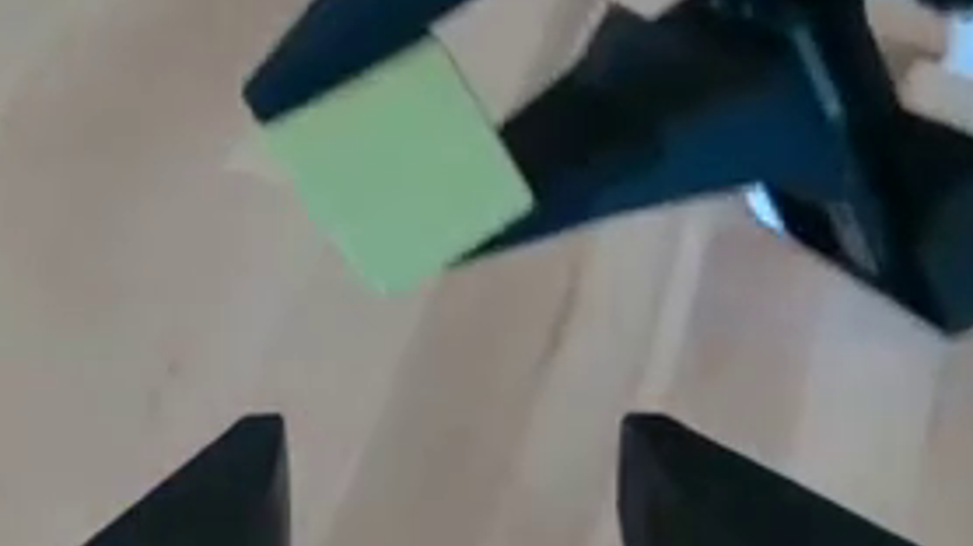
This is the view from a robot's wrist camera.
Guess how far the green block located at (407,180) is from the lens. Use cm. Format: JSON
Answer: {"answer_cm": 17.6}
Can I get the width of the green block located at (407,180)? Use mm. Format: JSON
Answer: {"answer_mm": 31}
